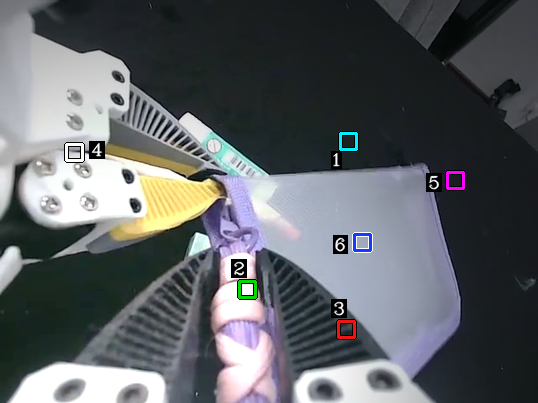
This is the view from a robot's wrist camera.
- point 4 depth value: 11 centimeters
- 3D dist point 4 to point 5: 32 centimeters
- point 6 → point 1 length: 10 centimeters
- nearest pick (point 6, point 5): Point 6
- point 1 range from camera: 32 centimeters
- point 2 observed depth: 11 centimeters
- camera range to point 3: 9 centimeters
